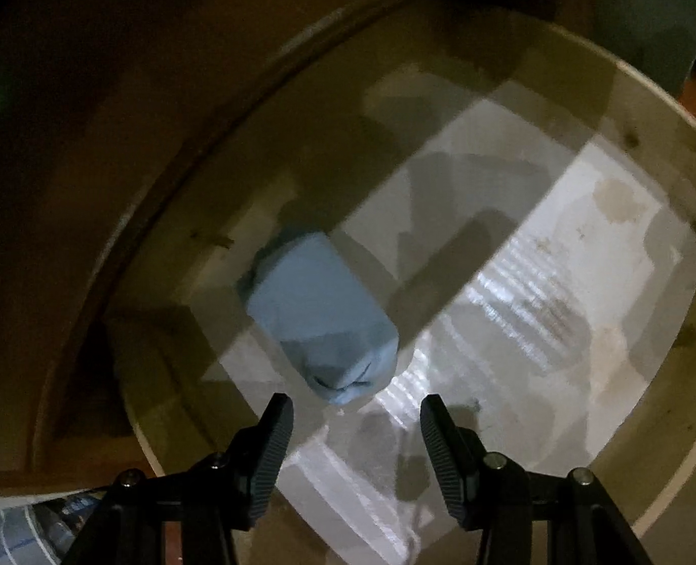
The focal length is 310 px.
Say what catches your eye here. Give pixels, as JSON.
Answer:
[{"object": "light blue rolled underwear", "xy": [320, 311]}]

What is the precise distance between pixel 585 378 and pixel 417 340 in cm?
9.5

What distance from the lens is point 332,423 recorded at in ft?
0.511

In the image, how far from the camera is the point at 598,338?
123 mm

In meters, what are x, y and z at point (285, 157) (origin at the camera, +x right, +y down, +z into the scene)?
(-0.043, -0.088, 0.203)

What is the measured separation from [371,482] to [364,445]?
2.2 cm

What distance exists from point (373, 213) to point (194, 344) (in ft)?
0.476

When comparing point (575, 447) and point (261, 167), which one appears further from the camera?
point (261, 167)

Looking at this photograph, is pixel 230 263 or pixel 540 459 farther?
pixel 230 263

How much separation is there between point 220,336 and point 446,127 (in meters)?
0.204

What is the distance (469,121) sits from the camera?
0.588 ft

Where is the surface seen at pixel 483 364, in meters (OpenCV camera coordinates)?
(0.067, 0.040, 0.141)

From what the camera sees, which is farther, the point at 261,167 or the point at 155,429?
the point at 261,167

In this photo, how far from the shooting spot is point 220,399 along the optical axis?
17.4 centimetres

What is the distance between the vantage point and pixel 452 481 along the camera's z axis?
7.1 centimetres

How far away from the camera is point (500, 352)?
0.139 m

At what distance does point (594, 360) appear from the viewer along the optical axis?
0.121 m

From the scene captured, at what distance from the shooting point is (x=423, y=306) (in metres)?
0.158
